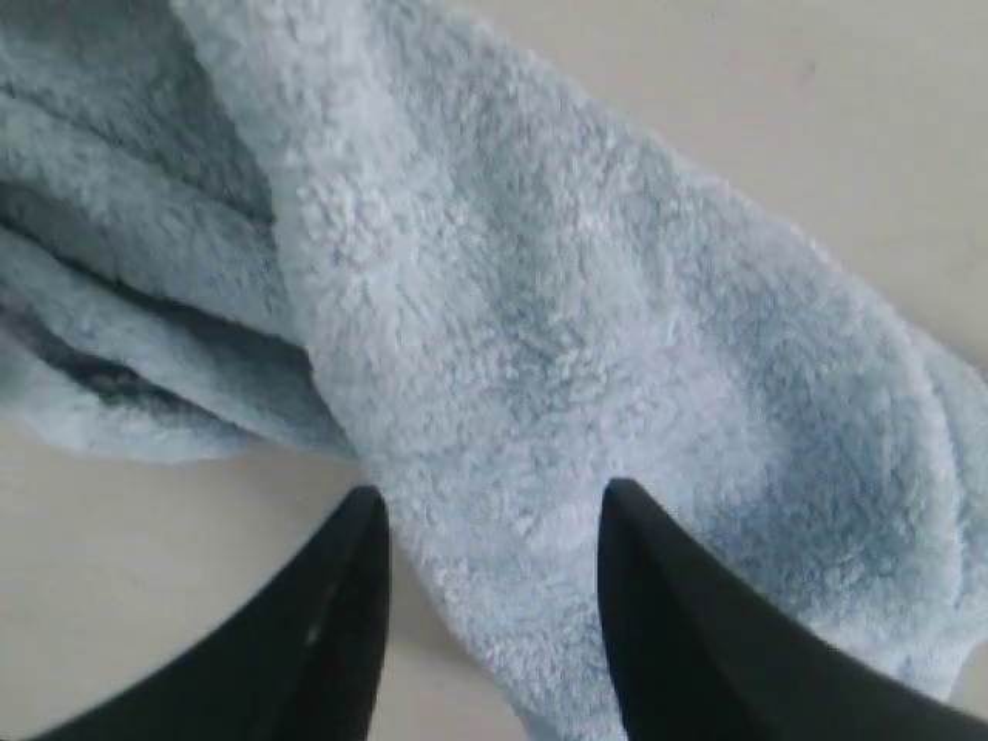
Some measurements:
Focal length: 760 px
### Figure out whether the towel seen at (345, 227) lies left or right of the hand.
left

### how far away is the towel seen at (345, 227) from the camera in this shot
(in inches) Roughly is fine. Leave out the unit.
5

